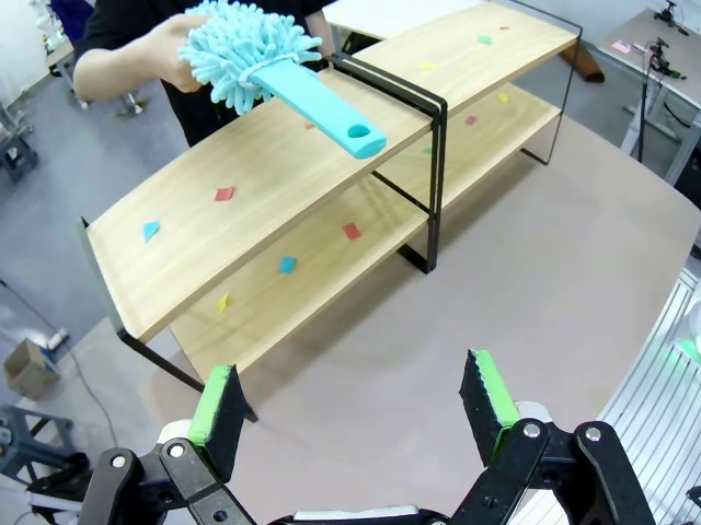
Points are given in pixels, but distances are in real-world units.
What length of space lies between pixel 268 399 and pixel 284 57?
51.7cm

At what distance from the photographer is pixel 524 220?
0.756 metres

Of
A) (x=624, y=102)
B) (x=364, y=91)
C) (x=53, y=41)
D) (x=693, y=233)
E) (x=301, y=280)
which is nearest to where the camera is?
(x=364, y=91)

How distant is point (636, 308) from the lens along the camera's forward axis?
2.033ft

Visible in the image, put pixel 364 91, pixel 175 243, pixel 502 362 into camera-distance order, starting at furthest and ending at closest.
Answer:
pixel 502 362 > pixel 364 91 > pixel 175 243

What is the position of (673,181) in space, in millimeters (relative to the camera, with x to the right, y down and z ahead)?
(1547, -431, 1460)

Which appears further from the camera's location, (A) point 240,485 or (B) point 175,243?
(A) point 240,485

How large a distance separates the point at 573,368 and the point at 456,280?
26.2 cm

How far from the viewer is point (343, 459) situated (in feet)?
1.840

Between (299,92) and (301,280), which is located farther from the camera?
(301,280)

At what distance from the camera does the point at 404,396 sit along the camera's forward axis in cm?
60.5

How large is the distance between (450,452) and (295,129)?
1.644 feet

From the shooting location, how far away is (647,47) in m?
1.266

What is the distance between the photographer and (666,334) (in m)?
0.712

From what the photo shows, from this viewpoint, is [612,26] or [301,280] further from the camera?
[612,26]

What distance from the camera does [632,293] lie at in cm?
63.7

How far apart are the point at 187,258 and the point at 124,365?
5.416 ft

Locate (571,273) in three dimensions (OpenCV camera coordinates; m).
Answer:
(0.410, 0.008, 0.680)

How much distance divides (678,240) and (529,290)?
42.1 cm

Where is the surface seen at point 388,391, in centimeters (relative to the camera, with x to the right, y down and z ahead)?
(5.4, 19.3, 61.2)

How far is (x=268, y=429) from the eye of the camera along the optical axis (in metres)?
0.597

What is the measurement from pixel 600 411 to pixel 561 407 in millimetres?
75

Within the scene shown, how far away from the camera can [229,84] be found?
0.308 meters
